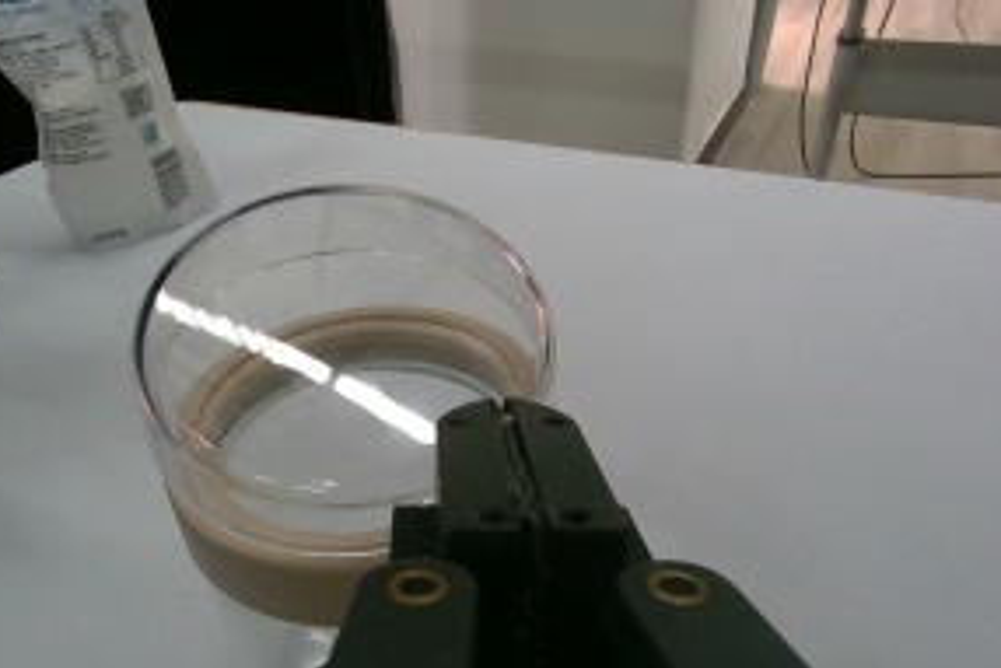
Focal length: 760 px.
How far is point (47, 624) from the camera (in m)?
0.238
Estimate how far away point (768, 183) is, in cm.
43.2
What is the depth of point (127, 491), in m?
0.281
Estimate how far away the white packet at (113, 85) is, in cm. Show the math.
Physical size ~ 7.1 cm
Endpoints: (39, 126), (159, 61)
Size in the image = sqrt((159 - 39)**2 + (126 - 61)**2) = 136 px
Distance = focal length * physical size / size in the image = 760 * 7.1 / 136 = 39.7 cm
